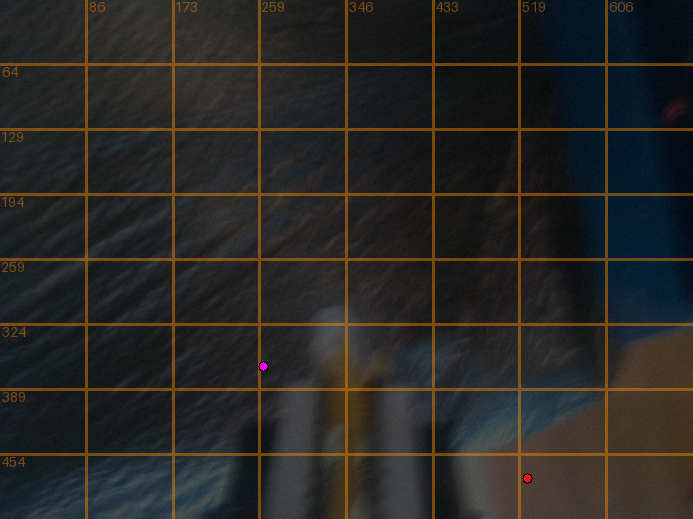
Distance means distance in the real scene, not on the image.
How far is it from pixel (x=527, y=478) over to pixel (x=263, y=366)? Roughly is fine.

roughly 41 inches

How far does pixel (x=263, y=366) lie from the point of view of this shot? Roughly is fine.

roughly 14 inches

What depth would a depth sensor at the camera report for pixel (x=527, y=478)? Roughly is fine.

roughly 49 inches

